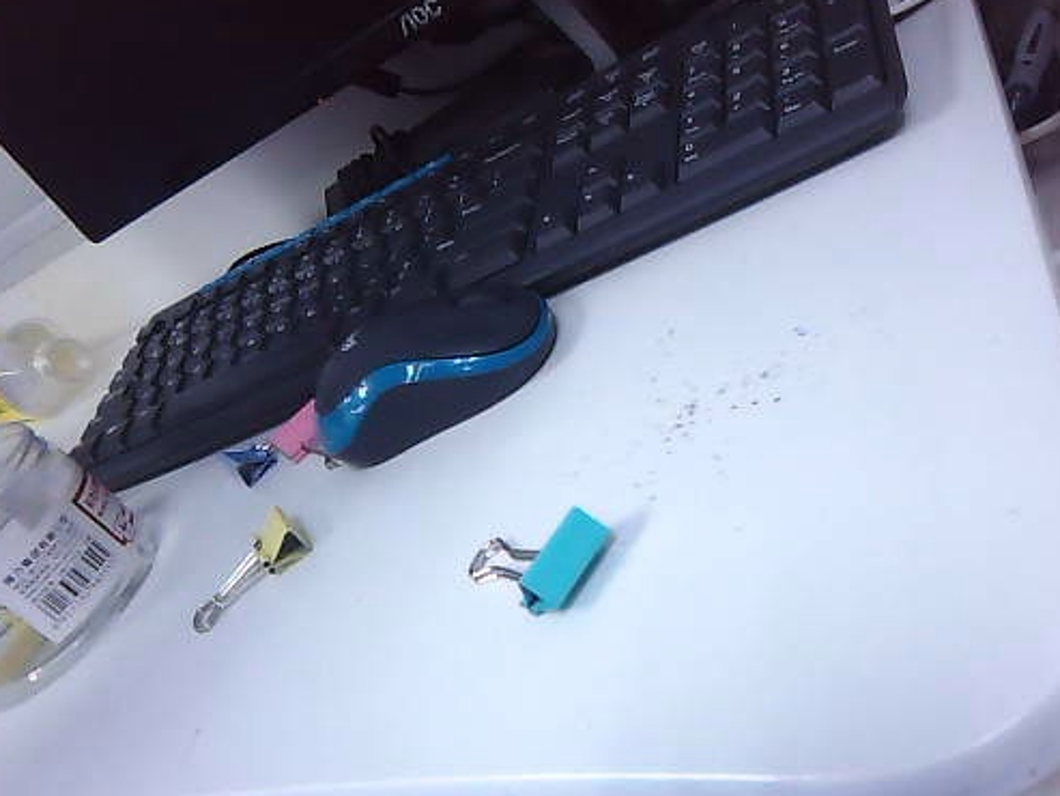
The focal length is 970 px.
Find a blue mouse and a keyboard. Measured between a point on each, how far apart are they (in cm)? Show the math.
Blue mouse: at (422, 366), depth ≈ 33.9 cm
Keyboard: at (766, 91), depth ≈ 35.6 cm
Difference in the image plane ≈ 15.9 cm
Depth difference = 35.6 - 33.9 = 1.7 cm
Total distance = sqrt(difference in the image plane^2 + depth difference^2) = sqrt(15.9^2 + 1.7^2) = 16.0 cm
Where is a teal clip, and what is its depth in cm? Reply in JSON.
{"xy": [555, 571], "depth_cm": 24.2}
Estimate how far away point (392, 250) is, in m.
0.445
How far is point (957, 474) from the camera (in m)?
0.213
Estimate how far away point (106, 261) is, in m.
0.714
